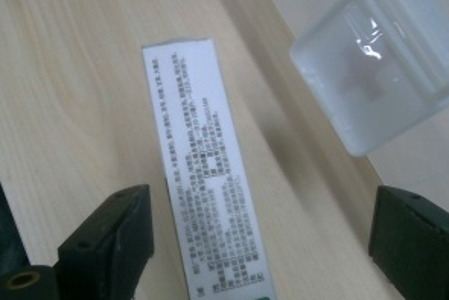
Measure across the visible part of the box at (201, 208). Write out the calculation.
Physical size ≈ 2.6 cm
Endpoints: (174, 214), (250, 199)
Size in pixels = √((250 - 174)² + (214 - 199)²) = 77 px
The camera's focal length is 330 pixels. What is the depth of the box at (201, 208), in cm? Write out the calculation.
Depth = focal length × physical size / size in pixels = 330 × 2.6 / 77 = 11.1 cm
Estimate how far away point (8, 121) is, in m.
0.21
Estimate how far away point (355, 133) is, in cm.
16.2
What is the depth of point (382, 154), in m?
0.22
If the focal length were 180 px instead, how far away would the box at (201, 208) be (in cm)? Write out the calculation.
Depth = focal length × physical size / size in pixels = 180 × 2.6 / 77 = 6.1 cm
